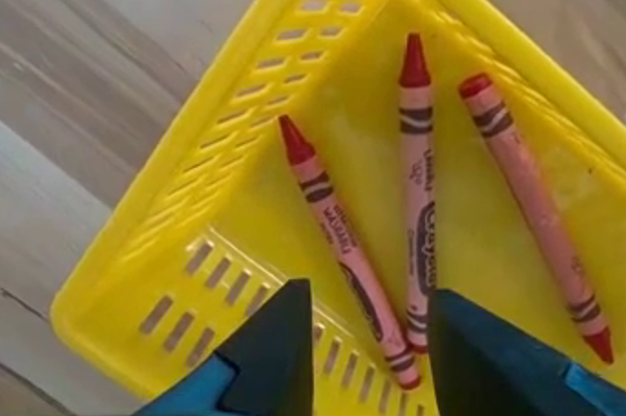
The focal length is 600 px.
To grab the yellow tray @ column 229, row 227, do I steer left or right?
left
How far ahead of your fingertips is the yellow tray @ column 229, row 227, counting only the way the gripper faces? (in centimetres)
6.9 cm
